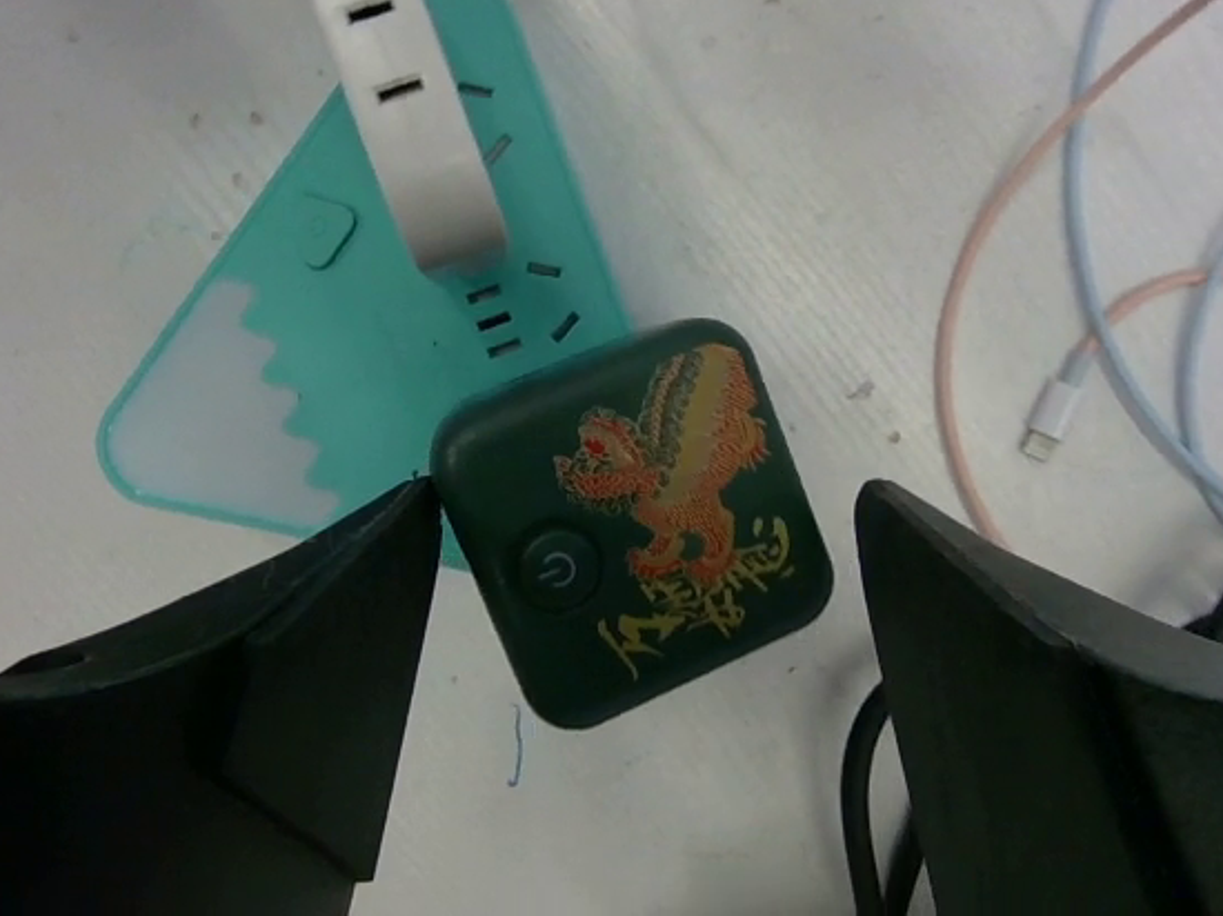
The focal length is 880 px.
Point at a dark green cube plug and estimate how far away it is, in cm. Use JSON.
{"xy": [625, 499], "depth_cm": 14.0}
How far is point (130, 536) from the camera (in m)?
0.23
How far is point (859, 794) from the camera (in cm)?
21.3
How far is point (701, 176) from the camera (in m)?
0.22
